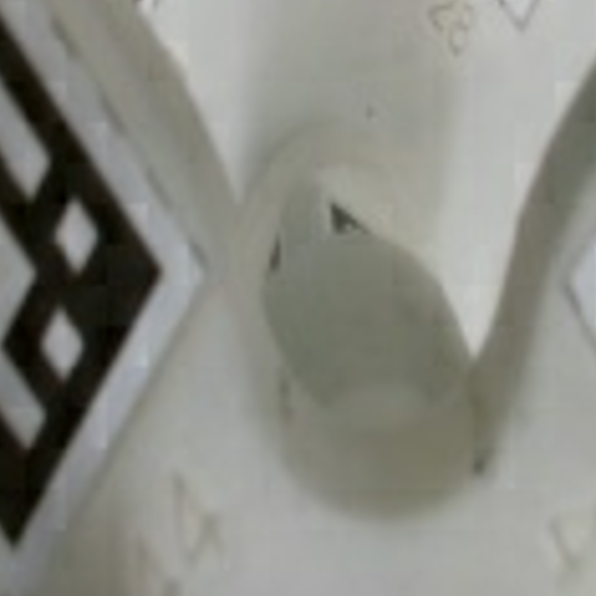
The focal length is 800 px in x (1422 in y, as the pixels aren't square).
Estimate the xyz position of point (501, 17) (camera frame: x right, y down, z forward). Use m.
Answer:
(0.042, -0.033, 0.166)

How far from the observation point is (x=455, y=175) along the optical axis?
0.465 feet

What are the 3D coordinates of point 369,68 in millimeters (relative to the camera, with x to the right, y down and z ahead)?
(12, -22, 139)

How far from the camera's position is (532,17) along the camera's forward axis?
172 millimetres

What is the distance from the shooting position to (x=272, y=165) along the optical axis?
14.0cm

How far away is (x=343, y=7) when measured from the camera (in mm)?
137

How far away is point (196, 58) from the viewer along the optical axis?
0.454 feet

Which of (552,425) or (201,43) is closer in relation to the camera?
(552,425)

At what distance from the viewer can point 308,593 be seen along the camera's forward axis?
6.0cm

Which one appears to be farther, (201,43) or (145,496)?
(201,43)

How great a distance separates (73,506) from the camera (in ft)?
0.193

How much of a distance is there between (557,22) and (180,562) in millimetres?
137

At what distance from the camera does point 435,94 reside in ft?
0.458

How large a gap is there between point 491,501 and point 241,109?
0.090 metres

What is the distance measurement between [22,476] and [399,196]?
3.67 inches

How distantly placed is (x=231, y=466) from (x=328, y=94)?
0.283 ft

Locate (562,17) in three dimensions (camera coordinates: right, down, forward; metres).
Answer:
(0.057, -0.034, 0.172)

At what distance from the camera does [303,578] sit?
5.9cm

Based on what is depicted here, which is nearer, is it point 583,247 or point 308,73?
point 583,247
